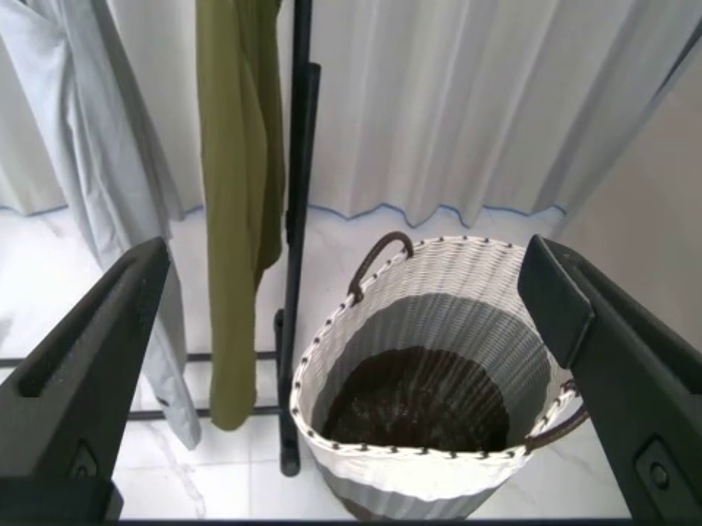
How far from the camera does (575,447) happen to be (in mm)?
1099

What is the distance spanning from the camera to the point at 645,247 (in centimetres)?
125.6

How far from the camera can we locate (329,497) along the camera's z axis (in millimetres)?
943

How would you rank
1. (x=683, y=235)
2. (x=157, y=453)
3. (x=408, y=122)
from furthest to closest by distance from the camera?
1. (x=408, y=122)
2. (x=683, y=235)
3. (x=157, y=453)

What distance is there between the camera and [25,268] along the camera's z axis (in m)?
1.244

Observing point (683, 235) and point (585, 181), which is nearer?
point (683, 235)

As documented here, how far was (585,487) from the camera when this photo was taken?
1.036m

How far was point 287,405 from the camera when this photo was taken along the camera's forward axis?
104.9cm

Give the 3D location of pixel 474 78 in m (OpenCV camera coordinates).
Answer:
(0.332, -0.501, 1.311)

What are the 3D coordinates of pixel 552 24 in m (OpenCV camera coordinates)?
(0.505, -0.605, 1.236)

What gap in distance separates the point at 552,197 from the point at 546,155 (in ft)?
0.664

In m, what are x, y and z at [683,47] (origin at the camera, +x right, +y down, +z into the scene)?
(0.846, -0.552, 1.277)

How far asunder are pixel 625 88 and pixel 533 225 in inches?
18.83

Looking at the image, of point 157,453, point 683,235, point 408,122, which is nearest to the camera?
point 157,453

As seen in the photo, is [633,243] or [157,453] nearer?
[157,453]

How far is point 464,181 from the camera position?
5.168 ft

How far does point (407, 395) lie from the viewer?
1067 millimetres

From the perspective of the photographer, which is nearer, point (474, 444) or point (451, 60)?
point (474, 444)

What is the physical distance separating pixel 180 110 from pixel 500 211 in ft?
3.612

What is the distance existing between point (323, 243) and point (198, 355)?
1.846 ft

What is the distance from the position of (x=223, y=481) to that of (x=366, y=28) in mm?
1086

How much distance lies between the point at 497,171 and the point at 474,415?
83.4cm

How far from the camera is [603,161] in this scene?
4.878 ft
